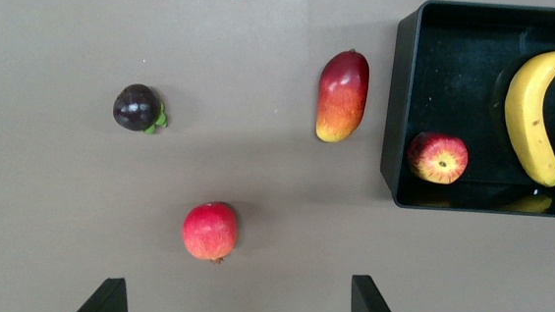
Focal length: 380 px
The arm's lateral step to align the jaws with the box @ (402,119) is 16.7 cm right.
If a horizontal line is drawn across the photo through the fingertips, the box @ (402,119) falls above it.
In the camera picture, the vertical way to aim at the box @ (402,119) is up.
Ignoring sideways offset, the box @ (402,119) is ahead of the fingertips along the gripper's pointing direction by 28.0 cm.
